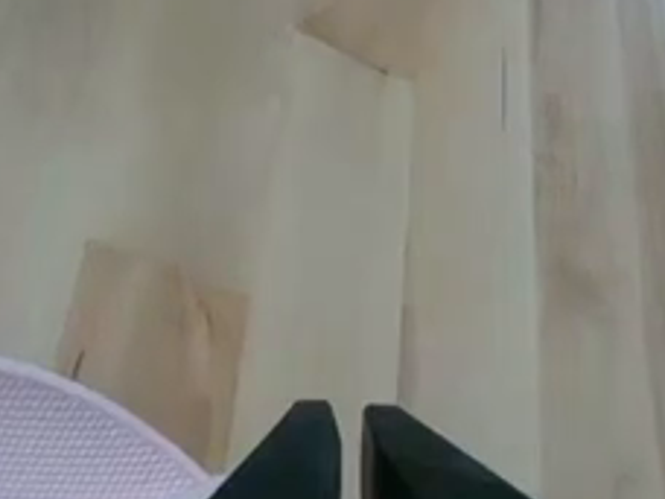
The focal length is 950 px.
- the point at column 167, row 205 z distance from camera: 24 centimeters
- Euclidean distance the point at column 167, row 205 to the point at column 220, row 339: 4 centimeters
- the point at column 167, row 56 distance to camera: 26 centimeters
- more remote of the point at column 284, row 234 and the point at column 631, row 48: the point at column 631, row 48
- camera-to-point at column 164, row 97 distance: 25 centimeters
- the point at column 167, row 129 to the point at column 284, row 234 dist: 4 centimeters
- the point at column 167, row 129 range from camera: 25 centimeters
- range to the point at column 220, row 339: 23 centimeters
